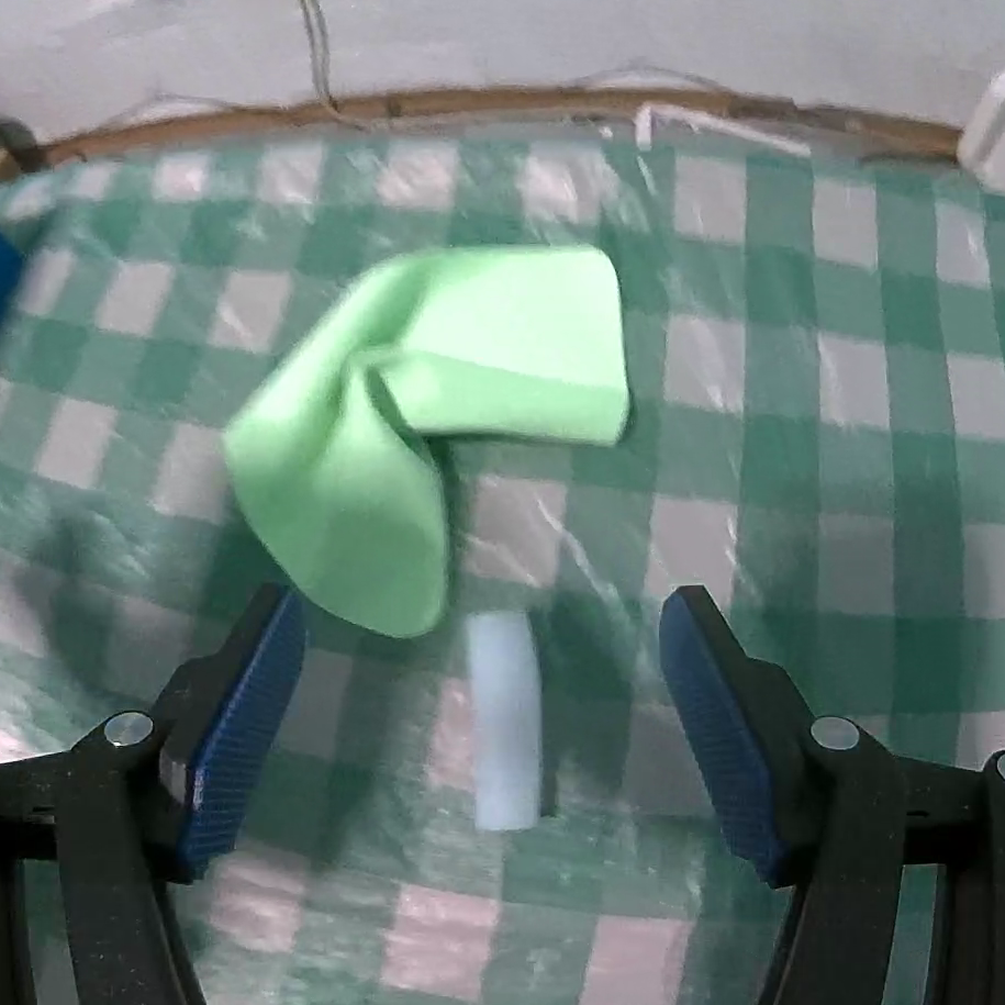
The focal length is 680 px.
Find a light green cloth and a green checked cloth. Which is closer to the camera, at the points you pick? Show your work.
Light green cloth: at (506, 337), depth ≈ 24.5 cm
Green checked cloth: at (915, 432), depth ≈ 21.7 cm
Compare the depths: 21.7 < 24.5
Answer: green checked cloth
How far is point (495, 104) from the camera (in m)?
0.814
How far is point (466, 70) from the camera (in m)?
0.781
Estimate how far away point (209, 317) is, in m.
0.263
